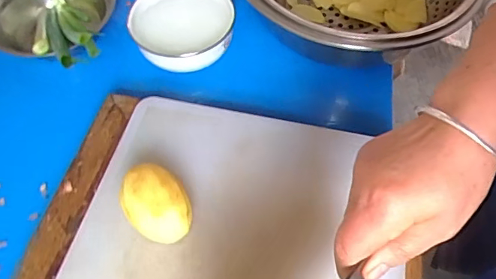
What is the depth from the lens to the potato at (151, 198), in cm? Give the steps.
Edges: (155, 164), (155, 242)
Real span across the line of sight ≈ 7.5 cm
Apparent span = 242 − 164 = 78 px
Focal length ≈ 460 px
Depth = focal length × real span ÷ apparent span = 460 × 7.5 ÷ 78 = 44.2 cm
